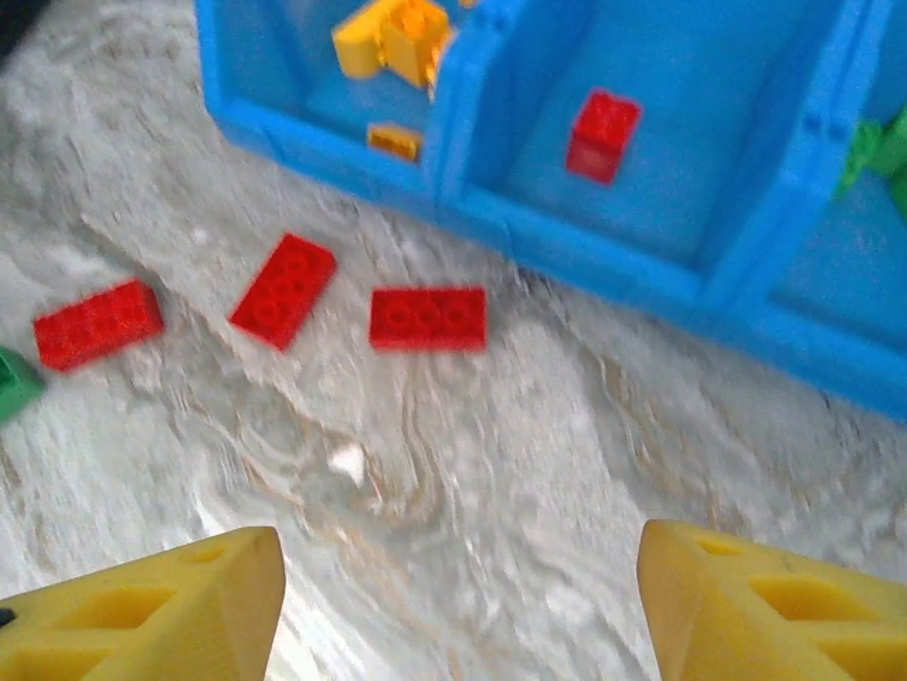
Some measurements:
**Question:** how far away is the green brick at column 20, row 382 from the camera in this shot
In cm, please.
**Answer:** 30.5cm

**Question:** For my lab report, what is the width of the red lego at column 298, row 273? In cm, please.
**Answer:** 3.5cm

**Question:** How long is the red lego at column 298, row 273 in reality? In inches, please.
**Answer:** 2.5in

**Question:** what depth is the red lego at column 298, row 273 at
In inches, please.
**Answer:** 12.5in

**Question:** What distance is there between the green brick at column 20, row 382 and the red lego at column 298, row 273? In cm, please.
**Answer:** 16.5cm

